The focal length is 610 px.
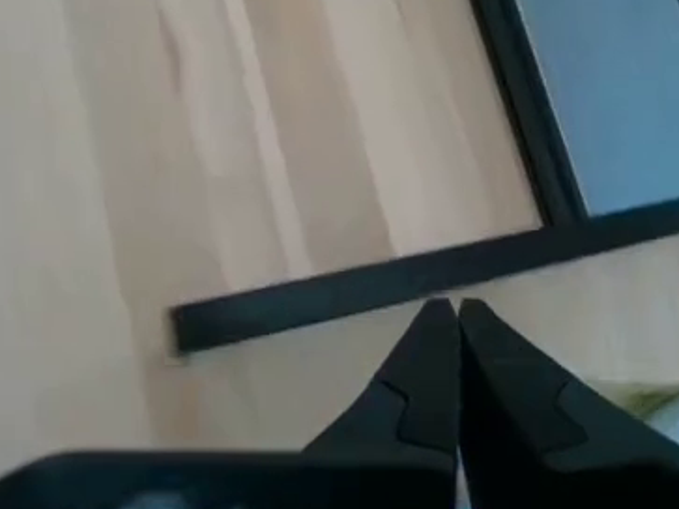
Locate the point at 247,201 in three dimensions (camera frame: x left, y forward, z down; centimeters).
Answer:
(4.9, 33.0, -2.9)

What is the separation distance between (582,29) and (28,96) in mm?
1474

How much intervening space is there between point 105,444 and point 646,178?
144.2cm

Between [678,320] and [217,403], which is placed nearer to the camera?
[678,320]

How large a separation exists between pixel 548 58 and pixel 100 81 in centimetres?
133.0

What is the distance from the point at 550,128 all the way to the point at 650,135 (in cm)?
128.1

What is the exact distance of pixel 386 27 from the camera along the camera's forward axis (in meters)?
0.371

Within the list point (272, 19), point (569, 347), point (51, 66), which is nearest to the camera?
point (569, 347)

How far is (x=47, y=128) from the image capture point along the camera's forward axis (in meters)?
0.315

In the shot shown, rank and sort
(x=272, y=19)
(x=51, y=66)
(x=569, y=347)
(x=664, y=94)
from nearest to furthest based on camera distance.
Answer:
(x=569, y=347), (x=51, y=66), (x=272, y=19), (x=664, y=94)

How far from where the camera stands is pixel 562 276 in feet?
0.642

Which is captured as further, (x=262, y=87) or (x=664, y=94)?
(x=664, y=94)

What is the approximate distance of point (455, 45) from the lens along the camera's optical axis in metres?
0.379

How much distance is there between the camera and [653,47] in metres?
1.509

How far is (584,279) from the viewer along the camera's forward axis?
197 mm

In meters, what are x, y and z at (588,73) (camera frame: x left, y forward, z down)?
(-0.620, 1.441, -0.449)

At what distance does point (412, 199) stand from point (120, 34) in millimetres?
184

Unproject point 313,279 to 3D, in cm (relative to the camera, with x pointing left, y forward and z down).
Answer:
(0.6, 14.5, 0.6)

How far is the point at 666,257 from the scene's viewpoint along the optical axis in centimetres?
20.6

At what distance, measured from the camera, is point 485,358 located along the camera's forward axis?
0.263ft

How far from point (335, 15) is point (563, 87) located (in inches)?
47.86

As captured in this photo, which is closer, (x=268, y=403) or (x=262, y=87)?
(x=268, y=403)

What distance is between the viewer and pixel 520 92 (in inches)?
14.52
